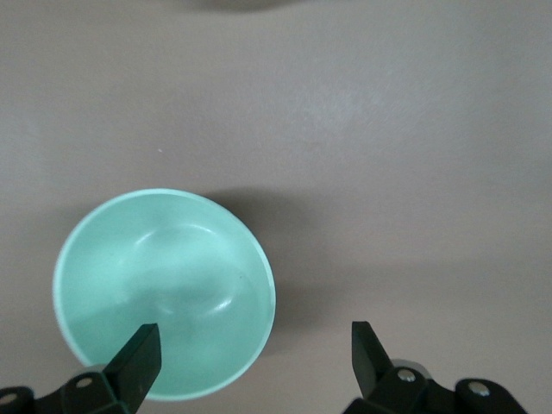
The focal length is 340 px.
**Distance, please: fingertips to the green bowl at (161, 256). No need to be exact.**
0.11m

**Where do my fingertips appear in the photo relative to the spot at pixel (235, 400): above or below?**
above

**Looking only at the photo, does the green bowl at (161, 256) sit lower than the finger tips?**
no

